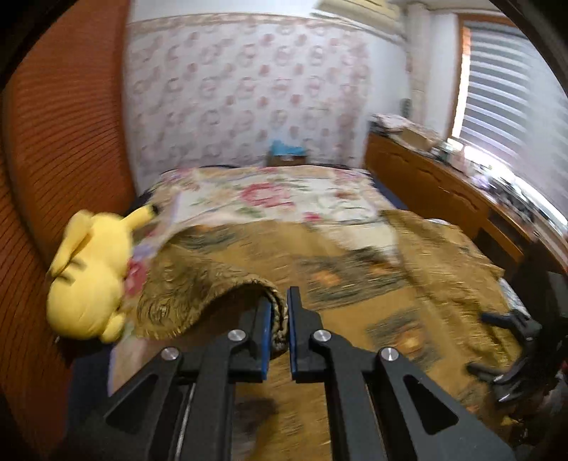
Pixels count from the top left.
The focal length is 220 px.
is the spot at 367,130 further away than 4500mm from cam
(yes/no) No
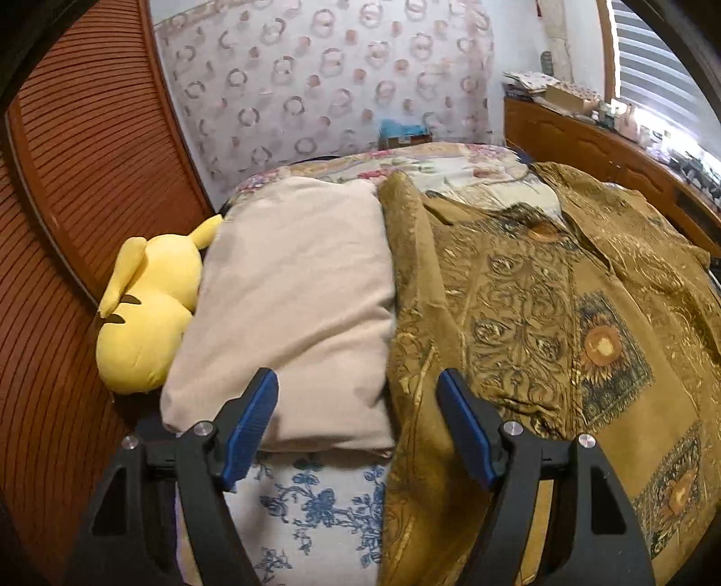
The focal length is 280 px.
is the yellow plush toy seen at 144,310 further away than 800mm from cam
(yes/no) No
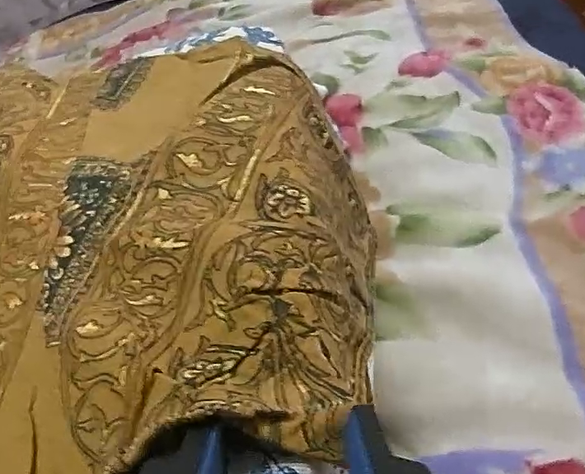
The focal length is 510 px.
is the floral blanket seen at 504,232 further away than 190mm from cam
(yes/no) Yes
